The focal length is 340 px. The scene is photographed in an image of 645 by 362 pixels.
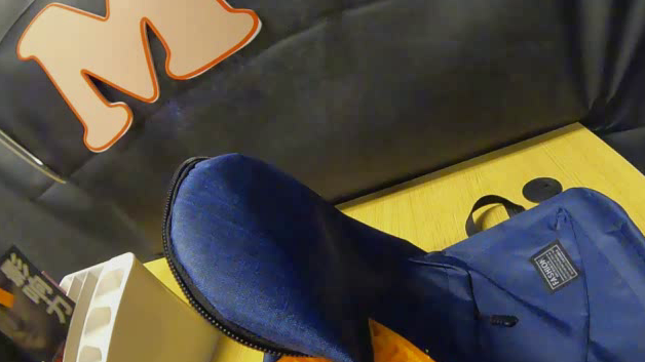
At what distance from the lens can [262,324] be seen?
101 millimetres

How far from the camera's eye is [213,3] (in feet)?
1.029

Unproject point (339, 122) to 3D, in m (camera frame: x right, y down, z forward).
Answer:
(0.021, -0.084, 0.410)

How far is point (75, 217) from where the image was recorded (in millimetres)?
563

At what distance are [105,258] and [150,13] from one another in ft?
2.102

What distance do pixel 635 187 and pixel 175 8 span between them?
0.586 meters

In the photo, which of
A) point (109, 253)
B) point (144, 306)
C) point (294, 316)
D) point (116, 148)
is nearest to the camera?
point (294, 316)

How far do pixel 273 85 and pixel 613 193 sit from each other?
42.4 centimetres

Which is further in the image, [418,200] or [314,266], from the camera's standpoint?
[418,200]

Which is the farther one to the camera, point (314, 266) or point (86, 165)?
point (86, 165)

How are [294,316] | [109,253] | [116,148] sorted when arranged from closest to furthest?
[294,316] → [116,148] → [109,253]

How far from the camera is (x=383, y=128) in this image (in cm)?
41.2

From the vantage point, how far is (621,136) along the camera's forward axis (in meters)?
0.353

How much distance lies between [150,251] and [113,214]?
0.128 metres

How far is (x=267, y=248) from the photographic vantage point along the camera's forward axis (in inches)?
4.60

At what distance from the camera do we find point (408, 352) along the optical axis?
0.103 meters

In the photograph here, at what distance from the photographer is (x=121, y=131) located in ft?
1.392

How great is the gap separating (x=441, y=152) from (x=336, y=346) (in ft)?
1.273

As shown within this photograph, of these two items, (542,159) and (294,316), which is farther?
(542,159)

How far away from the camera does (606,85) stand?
319 mm

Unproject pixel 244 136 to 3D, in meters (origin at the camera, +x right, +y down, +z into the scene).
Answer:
(-0.104, -0.067, 0.428)

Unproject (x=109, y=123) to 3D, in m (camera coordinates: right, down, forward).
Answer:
(-0.324, -0.099, 0.414)

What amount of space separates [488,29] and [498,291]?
323mm
